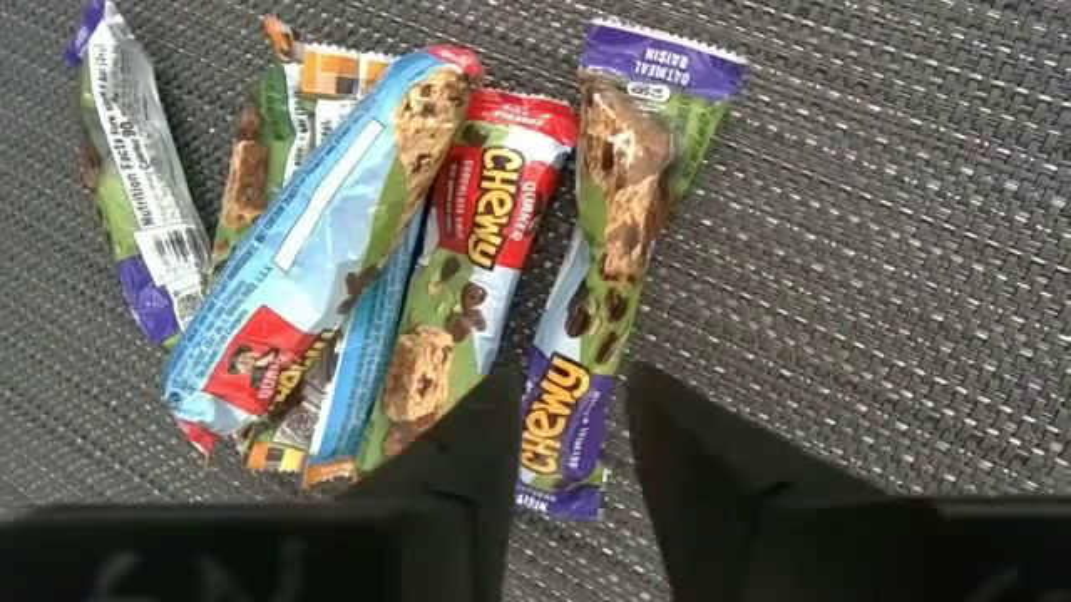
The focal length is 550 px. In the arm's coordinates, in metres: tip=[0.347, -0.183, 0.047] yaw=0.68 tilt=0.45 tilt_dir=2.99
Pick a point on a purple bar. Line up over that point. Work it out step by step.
Purple bar: pixel (606, 251)
Where the gripper would land: (606, 372)
Gap right in the image: about 0.000 m
Gap up in the image: about 0.029 m
Image right, in the arm's axes = (cos(yaw), sin(yaw)) = (cos(0.68), sin(0.68)) = (0.778, 0.629)
Image up, in the arm's axes = (-sin(yaw), cos(yaw)) = (-0.629, 0.778)
Move = gap right * image right + gap up * image up = 0.000 * (0.778, 0.629) + 0.029 * (-0.629, 0.778) = (-0.018, 0.023) m
New position = tip + move = (0.347, -0.183) + (-0.018, 0.023) = (0.329, -0.160) m
Length of the move = sqrt((-0.018)^2 + 0.023^2) = 0.029 m
Lined up before moving (within 0.02 m)? 0.029 >= 0.02, so no
